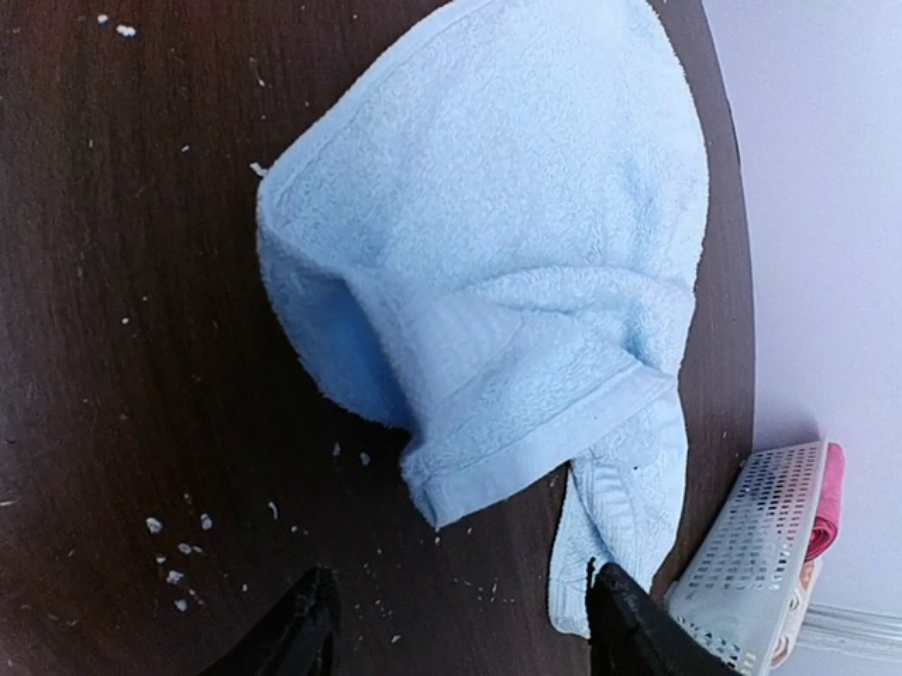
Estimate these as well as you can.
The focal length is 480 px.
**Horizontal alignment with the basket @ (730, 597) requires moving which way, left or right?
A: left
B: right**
B

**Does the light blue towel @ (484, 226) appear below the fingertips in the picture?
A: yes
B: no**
B

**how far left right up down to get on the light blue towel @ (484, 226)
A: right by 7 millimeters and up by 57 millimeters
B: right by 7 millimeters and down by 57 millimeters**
A

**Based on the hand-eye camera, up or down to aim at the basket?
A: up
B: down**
B

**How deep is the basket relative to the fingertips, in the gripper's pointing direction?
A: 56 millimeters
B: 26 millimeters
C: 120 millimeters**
C

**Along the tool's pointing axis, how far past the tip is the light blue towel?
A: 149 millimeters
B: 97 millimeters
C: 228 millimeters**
B

